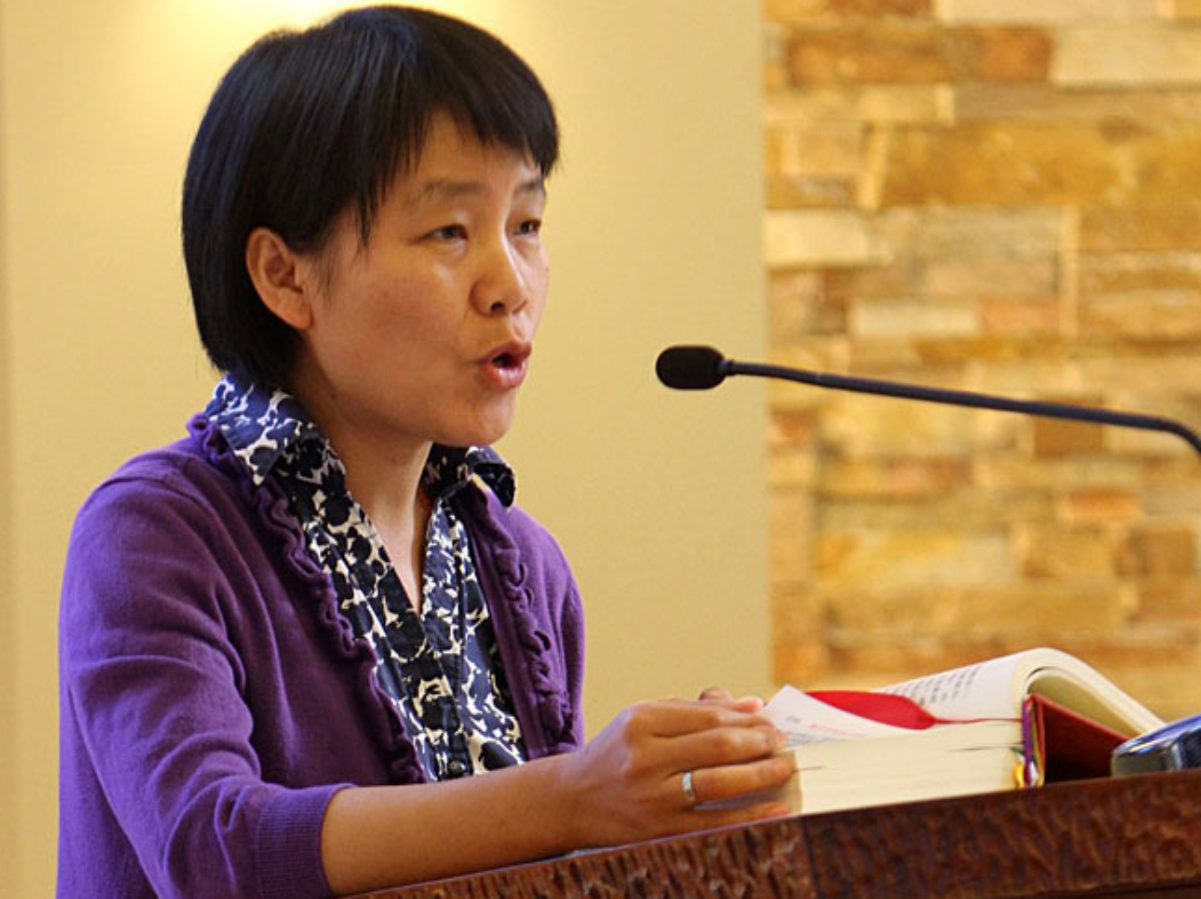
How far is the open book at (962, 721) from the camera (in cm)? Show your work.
Edges: (786, 783), (1164, 723)
Real size ≈ 17.3 cm
Size in pixels = √((1164 − 786)² + (783 − 723)²) = 383 px
Focal length ≈ 8340 px
Distance from the camera = focal length × real size ÷ size in pixels = 8340 × 17.3 ÷ 383 = 376.7 cm
